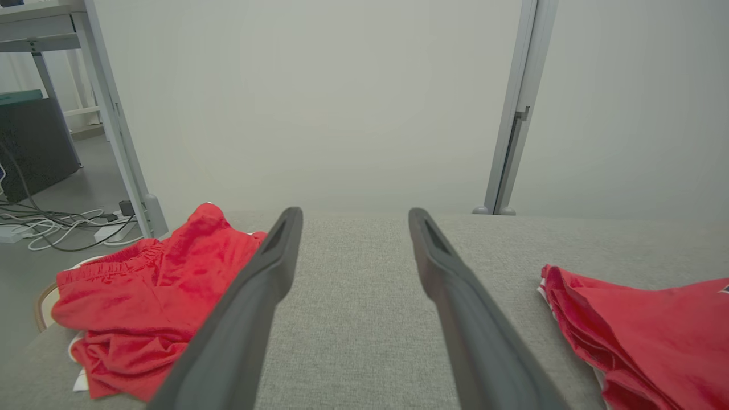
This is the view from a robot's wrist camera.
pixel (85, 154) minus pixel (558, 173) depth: 141 centimeters
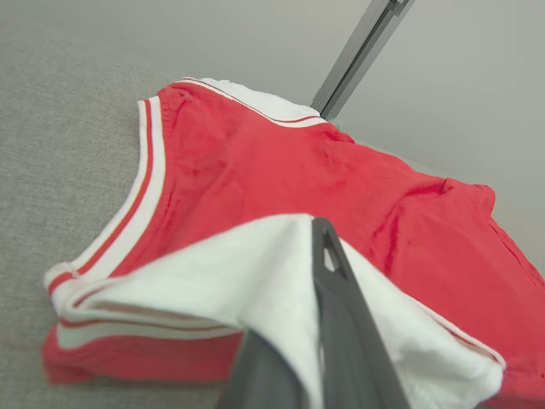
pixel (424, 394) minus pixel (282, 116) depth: -22 centimeters
